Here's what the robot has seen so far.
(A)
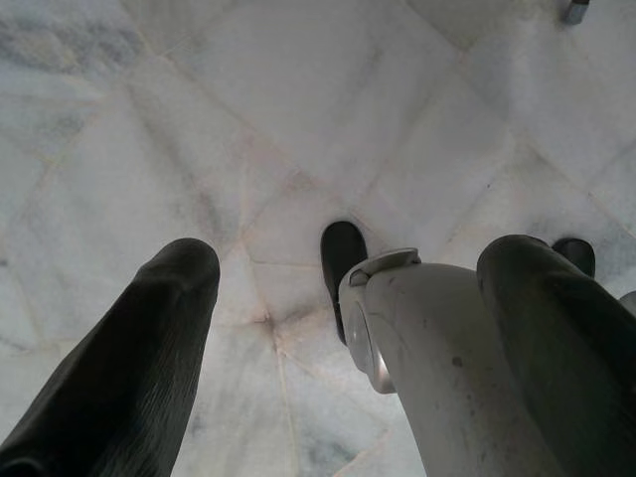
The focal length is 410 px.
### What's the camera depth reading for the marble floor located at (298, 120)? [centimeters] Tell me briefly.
Maybe 58.6 centimetres.

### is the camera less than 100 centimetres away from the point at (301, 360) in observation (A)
Yes.

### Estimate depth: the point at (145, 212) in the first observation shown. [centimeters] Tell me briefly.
That's 60.4 centimetres.

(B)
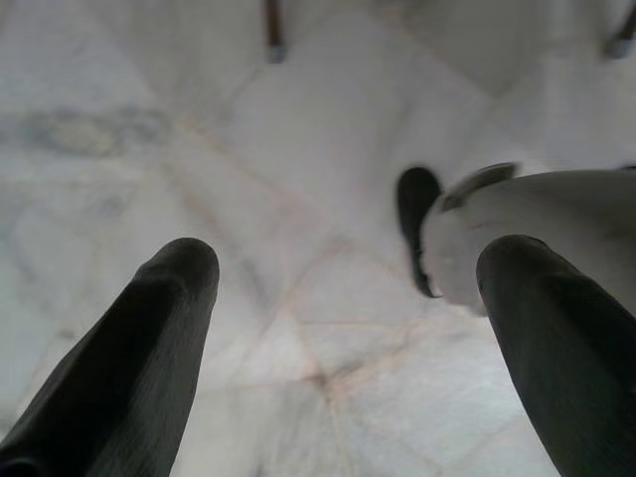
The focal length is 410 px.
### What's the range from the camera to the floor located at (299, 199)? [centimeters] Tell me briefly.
It's roughly 59.6 centimetres from the lens.

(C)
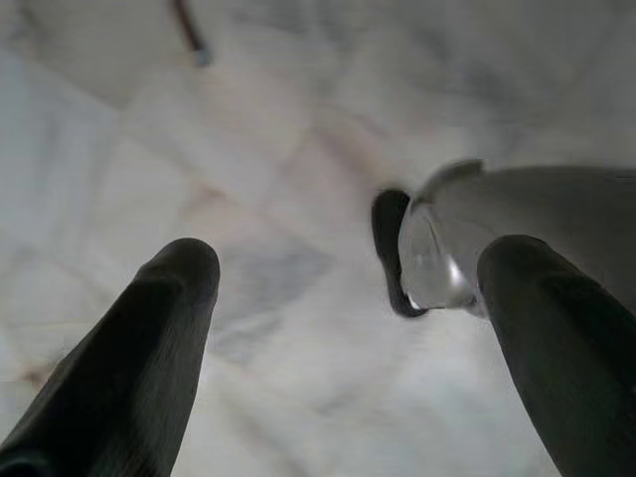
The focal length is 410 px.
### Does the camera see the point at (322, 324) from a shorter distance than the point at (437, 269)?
No.

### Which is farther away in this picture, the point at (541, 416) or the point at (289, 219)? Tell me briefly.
I'd go with the point at (289, 219).

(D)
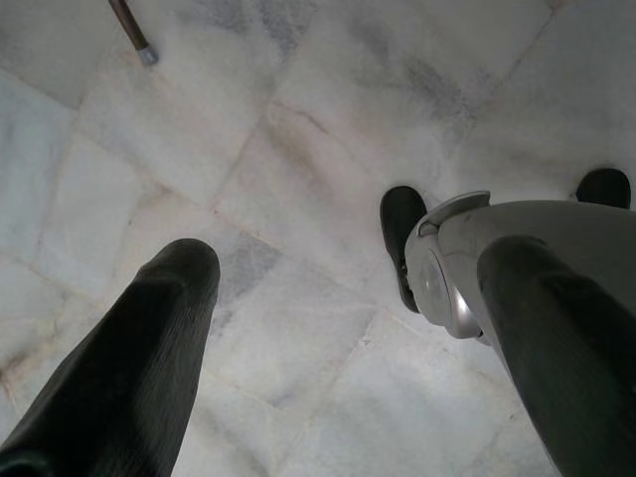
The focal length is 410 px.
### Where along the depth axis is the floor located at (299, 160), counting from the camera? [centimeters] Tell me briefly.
Depth: 60.4 centimetres.

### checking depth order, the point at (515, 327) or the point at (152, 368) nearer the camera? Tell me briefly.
That would be the point at (152, 368).

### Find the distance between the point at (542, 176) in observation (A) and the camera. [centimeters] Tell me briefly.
Its depth is about 58.3 centimetres.

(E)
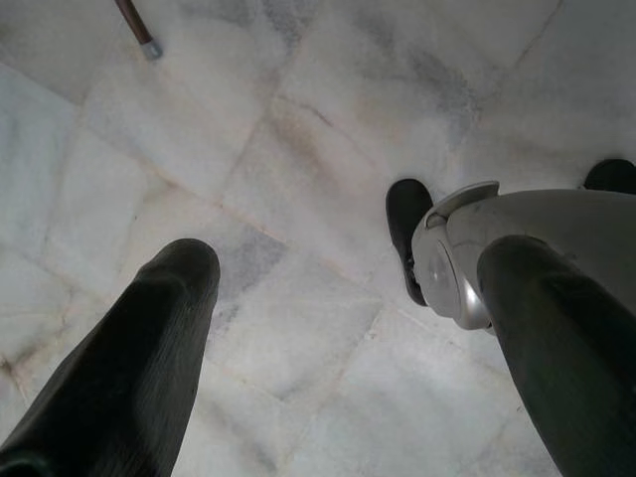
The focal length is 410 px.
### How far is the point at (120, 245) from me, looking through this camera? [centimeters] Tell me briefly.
Roughly 65.8 centimetres.

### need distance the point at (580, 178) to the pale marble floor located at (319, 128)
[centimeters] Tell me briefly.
approx 37.7 centimetres

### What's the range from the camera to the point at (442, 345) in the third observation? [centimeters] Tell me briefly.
I'd estimate 61.3 centimetres.

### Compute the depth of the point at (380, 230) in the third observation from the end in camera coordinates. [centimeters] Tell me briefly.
I'd estimate 58.6 centimetres.

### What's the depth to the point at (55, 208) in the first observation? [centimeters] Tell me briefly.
Somewhere near 60.9 centimetres.

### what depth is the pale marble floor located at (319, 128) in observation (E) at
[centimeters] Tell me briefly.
It's about 59.3 centimetres away.

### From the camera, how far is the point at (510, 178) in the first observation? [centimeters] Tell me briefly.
58.4 centimetres or so.

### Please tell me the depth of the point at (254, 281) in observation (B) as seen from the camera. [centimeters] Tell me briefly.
About 62.2 centimetres from the camera.

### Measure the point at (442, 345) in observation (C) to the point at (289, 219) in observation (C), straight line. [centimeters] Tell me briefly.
That's roughly 30.1 centimetres.

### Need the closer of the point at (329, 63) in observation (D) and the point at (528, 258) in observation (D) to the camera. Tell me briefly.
The point at (528, 258) in observation (D) is in front.

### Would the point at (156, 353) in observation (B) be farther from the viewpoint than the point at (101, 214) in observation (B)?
No.

